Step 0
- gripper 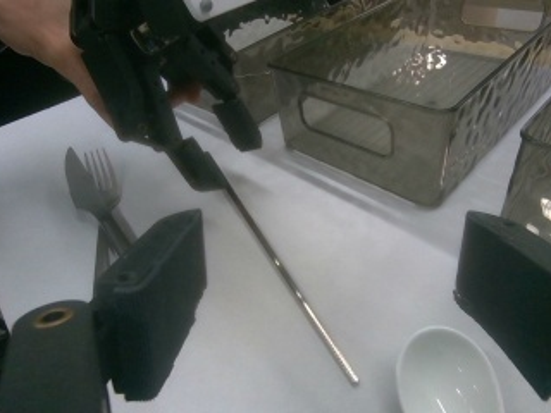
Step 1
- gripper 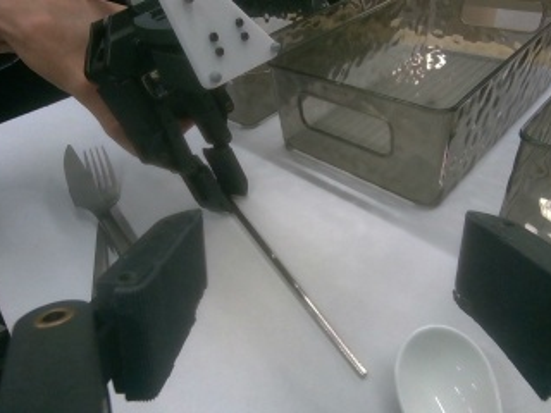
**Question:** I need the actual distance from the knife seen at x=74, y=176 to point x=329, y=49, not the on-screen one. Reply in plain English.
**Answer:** Around 248 millimeters, point to point.

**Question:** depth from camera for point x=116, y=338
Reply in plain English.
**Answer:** 69 millimeters or so.

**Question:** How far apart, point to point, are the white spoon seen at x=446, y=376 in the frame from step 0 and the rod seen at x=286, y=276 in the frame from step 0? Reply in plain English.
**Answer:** That's roughly 103 millimeters.

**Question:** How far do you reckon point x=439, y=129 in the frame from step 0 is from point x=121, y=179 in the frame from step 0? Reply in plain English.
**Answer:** Just about 271 millimeters.

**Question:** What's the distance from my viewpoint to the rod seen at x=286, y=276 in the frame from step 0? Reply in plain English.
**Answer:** It's roughly 231 millimeters from the lens.

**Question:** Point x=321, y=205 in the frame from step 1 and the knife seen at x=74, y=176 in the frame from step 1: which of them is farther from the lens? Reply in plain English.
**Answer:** Looks like the knife seen at x=74, y=176 in the frame from step 1.

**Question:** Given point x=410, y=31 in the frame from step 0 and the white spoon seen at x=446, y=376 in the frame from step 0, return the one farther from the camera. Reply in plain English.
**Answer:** Looks like point x=410, y=31 in the frame from step 0.

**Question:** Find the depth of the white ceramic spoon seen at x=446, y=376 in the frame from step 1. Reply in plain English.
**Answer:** Close to 163 millimeters.

